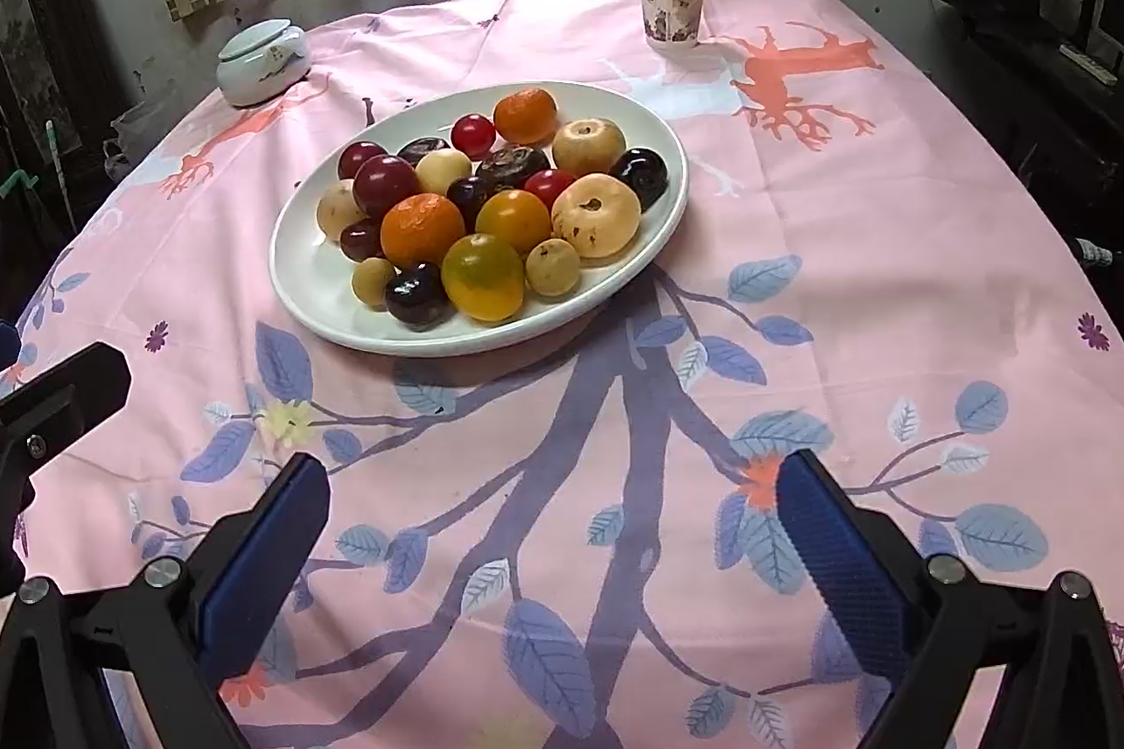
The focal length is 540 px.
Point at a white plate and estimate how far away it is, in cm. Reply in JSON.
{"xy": [311, 271], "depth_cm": 30.5}
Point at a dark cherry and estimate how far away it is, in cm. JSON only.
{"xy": [638, 168], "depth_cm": 28.7}
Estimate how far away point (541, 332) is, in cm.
23.5
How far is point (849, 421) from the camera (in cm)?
19.8
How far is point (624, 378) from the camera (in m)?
0.239
